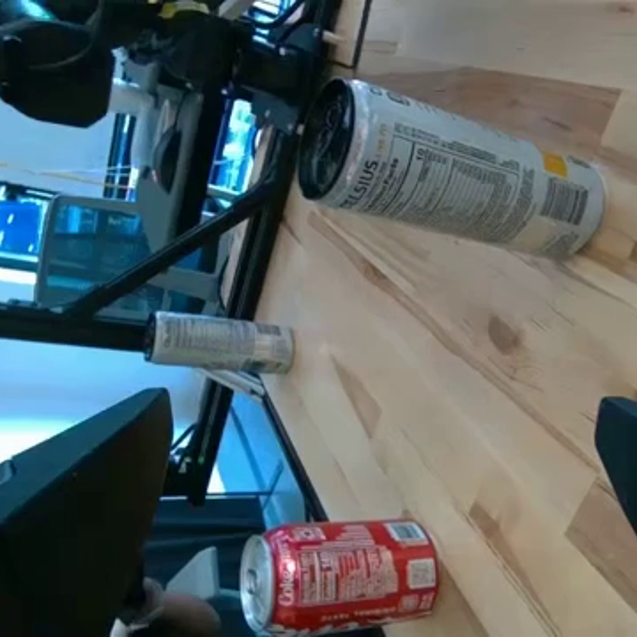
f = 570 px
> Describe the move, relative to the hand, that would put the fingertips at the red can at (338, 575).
About 1.2 centimeters to the left, 21.3 centimeters down and 17.6 centimeters forward.
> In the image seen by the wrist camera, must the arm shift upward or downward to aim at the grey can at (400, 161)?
Up, in its own frame.
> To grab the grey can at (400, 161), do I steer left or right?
Easy: right.
